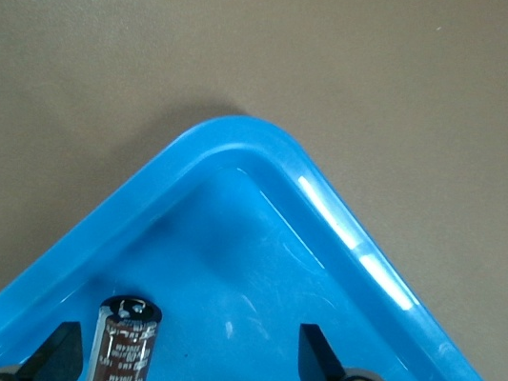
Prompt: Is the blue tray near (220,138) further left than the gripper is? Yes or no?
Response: no

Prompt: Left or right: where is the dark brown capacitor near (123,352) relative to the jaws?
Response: For the dark brown capacitor near (123,352), it's left.

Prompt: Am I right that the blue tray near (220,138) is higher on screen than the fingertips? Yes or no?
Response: Yes.

